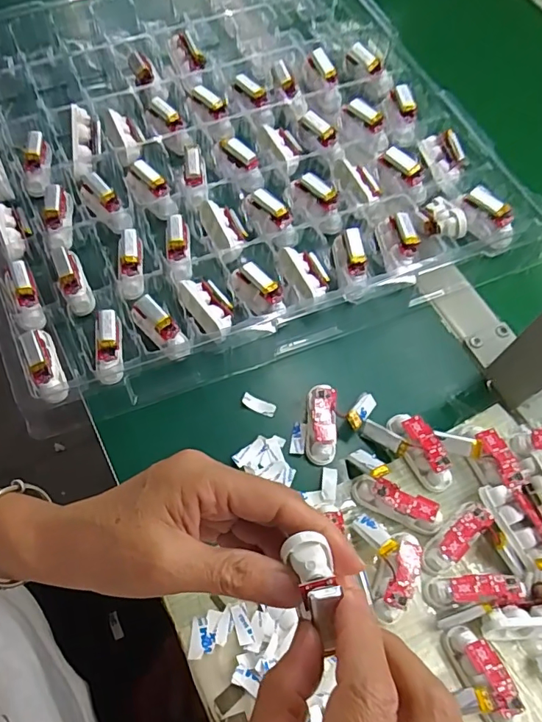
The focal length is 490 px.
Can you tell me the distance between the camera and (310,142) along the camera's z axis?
20.25 inches

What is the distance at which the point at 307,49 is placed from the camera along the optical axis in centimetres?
58.6

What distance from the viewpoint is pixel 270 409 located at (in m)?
0.39

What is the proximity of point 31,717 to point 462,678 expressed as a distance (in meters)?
0.29

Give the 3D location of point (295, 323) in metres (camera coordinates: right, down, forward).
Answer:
(0.014, -0.023, 0.430)

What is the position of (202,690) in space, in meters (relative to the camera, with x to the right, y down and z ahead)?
(-0.043, 0.210, 0.273)

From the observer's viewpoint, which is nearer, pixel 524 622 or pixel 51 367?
pixel 524 622

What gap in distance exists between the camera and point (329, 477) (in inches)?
14.52

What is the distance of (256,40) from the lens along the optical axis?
2.045 feet

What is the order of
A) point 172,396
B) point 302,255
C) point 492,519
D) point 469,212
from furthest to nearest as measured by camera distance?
point 469,212, point 302,255, point 172,396, point 492,519

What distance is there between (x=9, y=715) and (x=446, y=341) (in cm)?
44.0

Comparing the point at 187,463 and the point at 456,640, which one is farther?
the point at 456,640

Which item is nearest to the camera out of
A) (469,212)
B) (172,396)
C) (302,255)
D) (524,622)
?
(524,622)

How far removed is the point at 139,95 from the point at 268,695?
530 mm

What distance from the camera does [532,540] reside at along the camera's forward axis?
339 mm

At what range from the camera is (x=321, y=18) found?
64.4cm

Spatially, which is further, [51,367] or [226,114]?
[226,114]

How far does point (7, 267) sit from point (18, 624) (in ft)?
1.00

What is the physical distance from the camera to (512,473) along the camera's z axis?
36.4 cm

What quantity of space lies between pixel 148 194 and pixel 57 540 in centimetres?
34.5

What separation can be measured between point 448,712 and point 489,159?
19.11 inches

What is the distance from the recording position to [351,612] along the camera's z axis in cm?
17.7

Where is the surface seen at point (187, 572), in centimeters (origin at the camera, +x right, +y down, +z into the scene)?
(-3.5, 8.9, 18.7)
